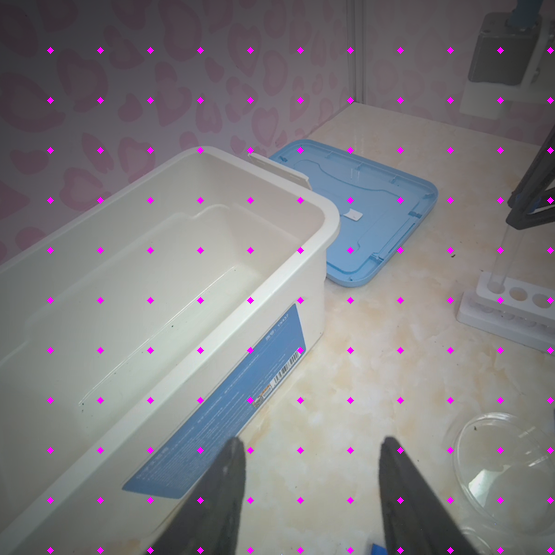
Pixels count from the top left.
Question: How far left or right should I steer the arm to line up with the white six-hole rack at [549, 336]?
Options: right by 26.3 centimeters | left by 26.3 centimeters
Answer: right by 26.3 centimeters

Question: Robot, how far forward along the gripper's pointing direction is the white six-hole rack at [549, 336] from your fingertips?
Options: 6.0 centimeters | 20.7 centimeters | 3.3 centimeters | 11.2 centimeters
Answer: 20.7 centimeters

